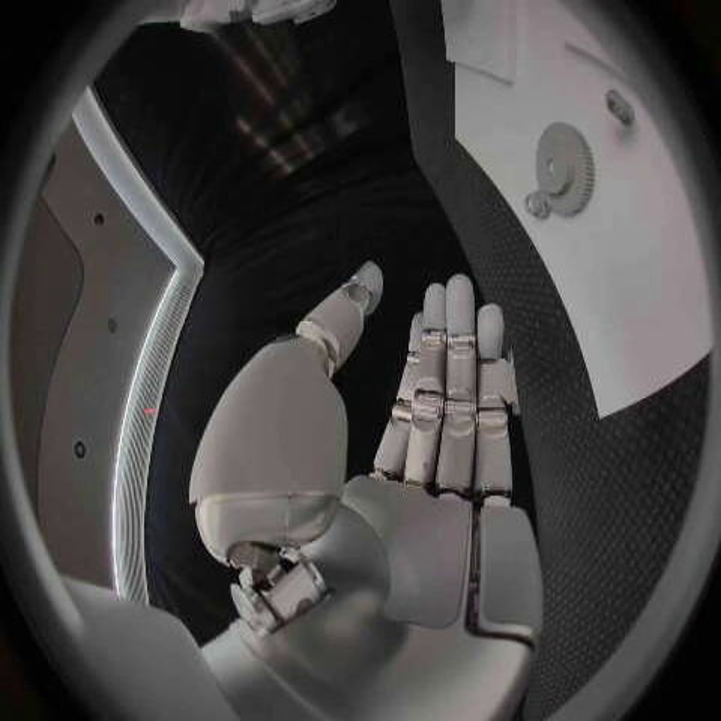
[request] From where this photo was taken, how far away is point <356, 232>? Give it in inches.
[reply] 43.0 in
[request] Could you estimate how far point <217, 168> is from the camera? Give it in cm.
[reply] 99.6 cm
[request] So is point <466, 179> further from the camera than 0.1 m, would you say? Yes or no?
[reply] yes
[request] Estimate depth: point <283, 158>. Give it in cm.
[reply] 111.1 cm
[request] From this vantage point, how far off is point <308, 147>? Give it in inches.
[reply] 42.8 in
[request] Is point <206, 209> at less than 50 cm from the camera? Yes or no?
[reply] no
